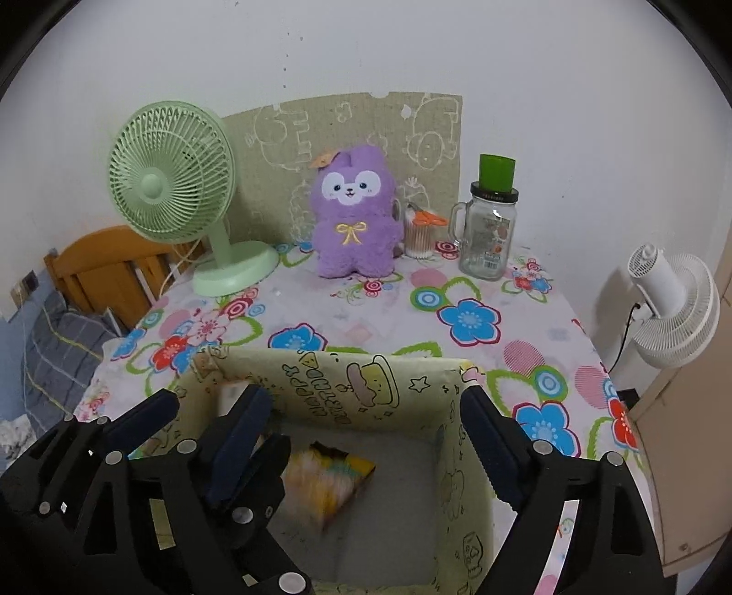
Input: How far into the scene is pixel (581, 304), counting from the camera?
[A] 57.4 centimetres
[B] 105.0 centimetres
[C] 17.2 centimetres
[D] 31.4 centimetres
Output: [A] 57.4 centimetres
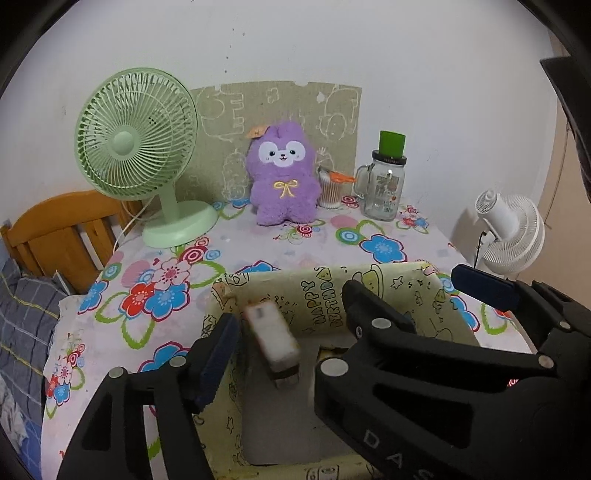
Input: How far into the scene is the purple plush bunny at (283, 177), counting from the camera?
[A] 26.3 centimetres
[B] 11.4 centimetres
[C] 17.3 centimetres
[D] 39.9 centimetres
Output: [D] 39.9 centimetres
